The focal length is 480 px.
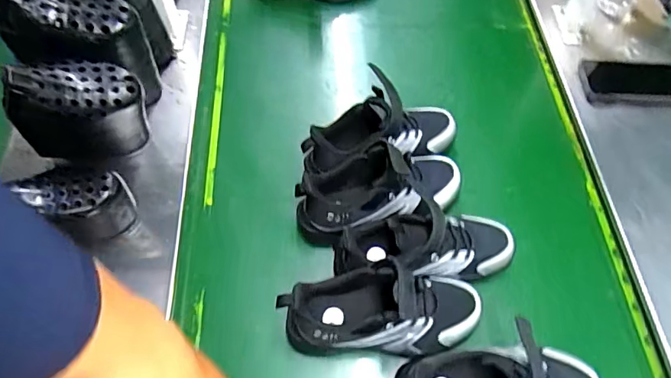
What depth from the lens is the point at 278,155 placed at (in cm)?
73.2

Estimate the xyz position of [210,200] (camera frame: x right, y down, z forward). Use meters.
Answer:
(-0.166, 0.016, 0.659)

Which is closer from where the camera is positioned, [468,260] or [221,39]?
[468,260]

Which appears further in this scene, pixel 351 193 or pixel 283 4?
pixel 283 4

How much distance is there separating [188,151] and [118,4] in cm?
20.3

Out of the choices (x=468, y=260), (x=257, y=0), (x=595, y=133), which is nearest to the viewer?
(x=468, y=260)

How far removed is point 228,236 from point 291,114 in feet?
0.747

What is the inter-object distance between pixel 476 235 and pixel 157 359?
16.70 inches

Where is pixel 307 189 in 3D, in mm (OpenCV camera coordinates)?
(-31, 0, 558)

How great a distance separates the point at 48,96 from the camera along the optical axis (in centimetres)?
51.5

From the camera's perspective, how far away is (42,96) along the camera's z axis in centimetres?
51.2

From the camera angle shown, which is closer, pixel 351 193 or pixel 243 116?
pixel 351 193

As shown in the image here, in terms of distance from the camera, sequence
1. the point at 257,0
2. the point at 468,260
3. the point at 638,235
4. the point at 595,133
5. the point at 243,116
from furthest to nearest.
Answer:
the point at 257,0 → the point at 243,116 → the point at 595,133 → the point at 638,235 → the point at 468,260

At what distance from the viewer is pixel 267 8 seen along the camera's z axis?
35.01 inches

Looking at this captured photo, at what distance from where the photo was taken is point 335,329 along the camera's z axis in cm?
51.1

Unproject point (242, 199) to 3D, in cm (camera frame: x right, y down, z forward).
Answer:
(-12.8, 1.4, 68.0)

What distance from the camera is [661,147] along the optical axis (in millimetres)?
665

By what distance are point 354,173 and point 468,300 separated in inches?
7.91

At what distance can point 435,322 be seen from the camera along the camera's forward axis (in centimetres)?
53.8

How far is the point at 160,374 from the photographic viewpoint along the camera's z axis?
0.257m

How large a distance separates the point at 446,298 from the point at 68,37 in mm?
523

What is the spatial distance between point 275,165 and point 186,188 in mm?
128

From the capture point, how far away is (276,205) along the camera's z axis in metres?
0.667
